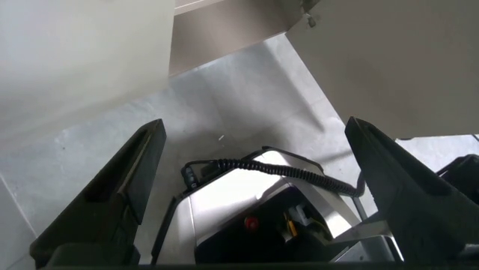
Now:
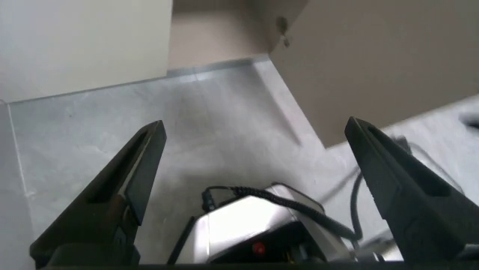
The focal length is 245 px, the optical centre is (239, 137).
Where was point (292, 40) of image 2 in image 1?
[318, 19]
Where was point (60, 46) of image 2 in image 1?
[29, 118]
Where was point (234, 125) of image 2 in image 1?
[251, 121]
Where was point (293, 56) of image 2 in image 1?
[321, 40]
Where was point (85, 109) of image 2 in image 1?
[78, 137]
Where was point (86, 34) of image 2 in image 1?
[61, 98]
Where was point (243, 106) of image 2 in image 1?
[258, 97]
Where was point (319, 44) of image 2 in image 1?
[362, 32]
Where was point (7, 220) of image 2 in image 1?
out of view
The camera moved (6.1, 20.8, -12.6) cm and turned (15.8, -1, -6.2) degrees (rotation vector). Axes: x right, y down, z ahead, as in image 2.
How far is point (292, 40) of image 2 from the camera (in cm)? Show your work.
Match in image 1: (318, 19)
Lens distortion: small
With the camera's turn undone = (318, 19) rotated by (-15.8, 1, 6.2) degrees = (324, 102)
Disparity in y = 102 - 40 = 62 px
Pixels from centre = 102 - 137 = -35 px
Depth = (focal length · move down - pixels from centre · move ahead) / disparity = (245 · 20.8 - (-35) · (-12.6)) / 62 = (5096 - 441) / 62 = 4655 / 62 = 75.1 cm
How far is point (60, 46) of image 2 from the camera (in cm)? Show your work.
Match in image 1: (29, 118)
Lens distortion: small
With the camera's turn undone = (29, 118) rotated by (-15.8, 1, 6.2) degrees = (35, 163)
Disparity in y = 163 - 46 = 117 px
Pixels from centre = 163 - 137 = 26 px
Depth = (focal length · move down - pixels from centre · move ahead) / disparity = (245 · 20.8 - 26 · (-12.6)) / 117 = (5096 - (-327.6)) / 117 = 5423.6 / 117 = 46.4 cm
